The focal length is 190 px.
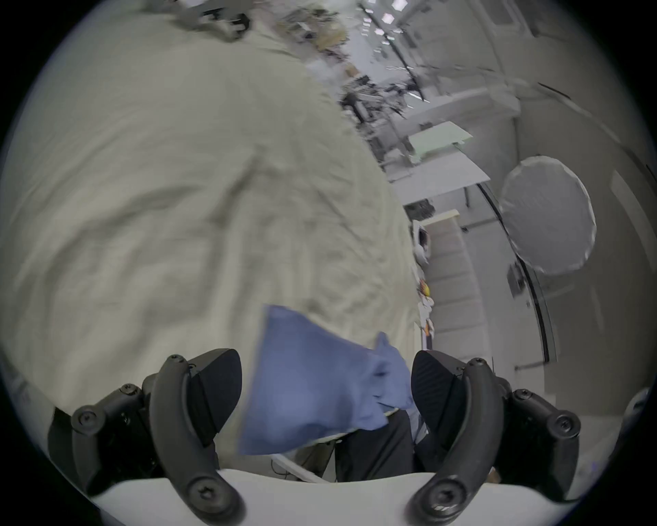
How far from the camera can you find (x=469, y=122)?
12.494 ft

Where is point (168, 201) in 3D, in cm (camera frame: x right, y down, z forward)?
(-12.8, -5.0, 11.6)

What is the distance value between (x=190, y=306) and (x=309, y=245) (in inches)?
6.76

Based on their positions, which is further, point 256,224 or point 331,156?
point 331,156

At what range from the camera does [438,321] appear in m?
0.958

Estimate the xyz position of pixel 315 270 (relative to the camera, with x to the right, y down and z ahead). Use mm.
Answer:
(-17, 9, 257)

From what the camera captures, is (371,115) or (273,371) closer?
(273,371)

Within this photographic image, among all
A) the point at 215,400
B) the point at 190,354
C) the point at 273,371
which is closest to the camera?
the point at 215,400

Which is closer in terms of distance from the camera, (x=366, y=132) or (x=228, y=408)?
(x=228, y=408)

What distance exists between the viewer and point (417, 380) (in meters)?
0.088

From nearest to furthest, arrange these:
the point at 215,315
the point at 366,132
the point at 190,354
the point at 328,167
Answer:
the point at 190,354, the point at 215,315, the point at 328,167, the point at 366,132

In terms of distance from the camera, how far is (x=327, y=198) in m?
0.341

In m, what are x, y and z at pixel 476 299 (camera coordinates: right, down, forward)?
(0.836, 0.197, 0.878)

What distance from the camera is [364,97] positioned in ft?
9.478

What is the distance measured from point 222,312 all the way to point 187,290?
33 mm

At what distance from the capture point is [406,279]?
2.424 feet

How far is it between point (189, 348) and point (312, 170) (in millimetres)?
322

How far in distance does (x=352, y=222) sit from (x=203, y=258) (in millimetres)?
325

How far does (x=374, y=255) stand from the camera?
0.475 metres

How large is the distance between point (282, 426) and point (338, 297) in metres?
0.191

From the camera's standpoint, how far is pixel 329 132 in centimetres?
46.2

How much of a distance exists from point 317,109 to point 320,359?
2.044 ft

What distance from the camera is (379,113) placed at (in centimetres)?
328.1
